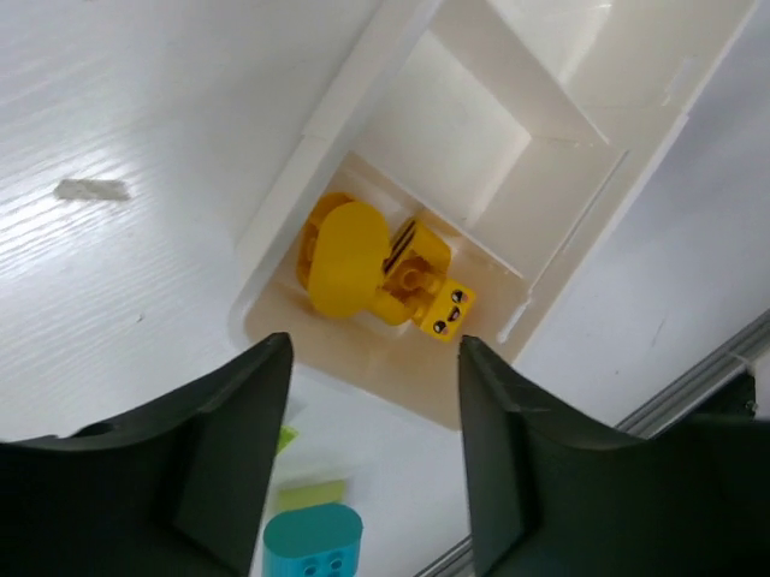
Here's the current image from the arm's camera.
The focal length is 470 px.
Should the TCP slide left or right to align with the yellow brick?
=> right
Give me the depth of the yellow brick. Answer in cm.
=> approx. 26.7 centimeters
